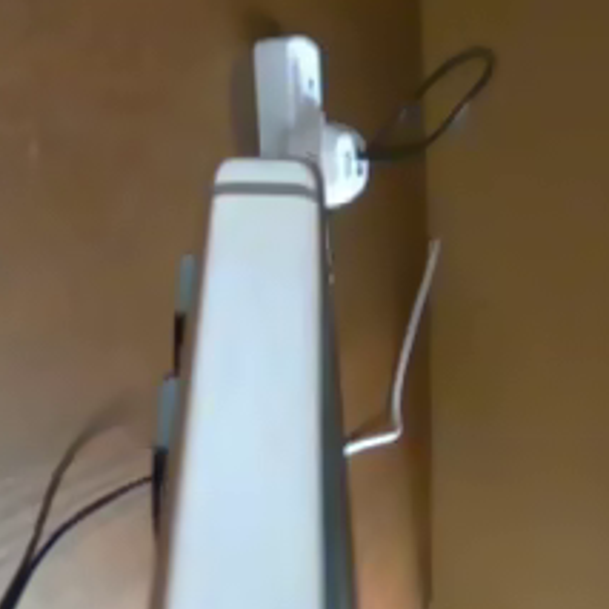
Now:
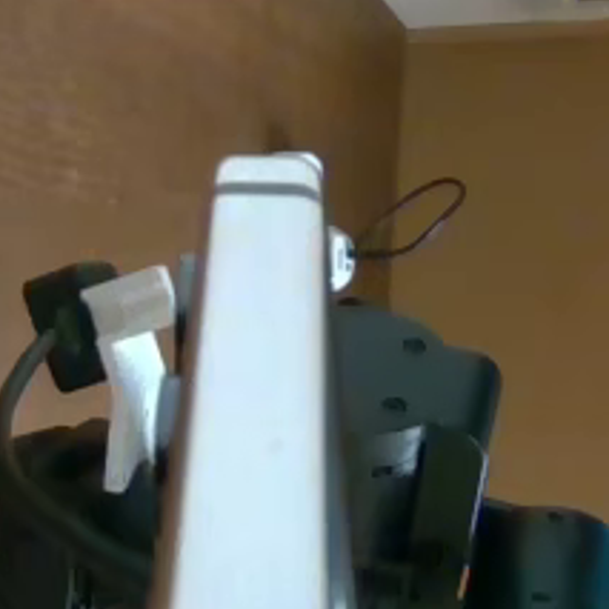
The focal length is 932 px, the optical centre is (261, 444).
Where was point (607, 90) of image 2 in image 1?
out of view
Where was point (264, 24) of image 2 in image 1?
out of view
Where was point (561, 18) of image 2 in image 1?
out of view
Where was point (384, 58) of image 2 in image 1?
out of view
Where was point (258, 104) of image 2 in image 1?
out of view
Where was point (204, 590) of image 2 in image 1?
moved
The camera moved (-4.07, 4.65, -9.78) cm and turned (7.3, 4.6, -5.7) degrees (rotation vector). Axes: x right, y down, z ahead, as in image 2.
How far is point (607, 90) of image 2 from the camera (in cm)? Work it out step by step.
Match in image 1: out of view, so can't triangulate
Estimated depth ~ 97.6 cm
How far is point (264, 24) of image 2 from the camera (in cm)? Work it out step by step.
Match in image 1: out of view, so can't triangulate
Estimated depth ~ 67.5 cm
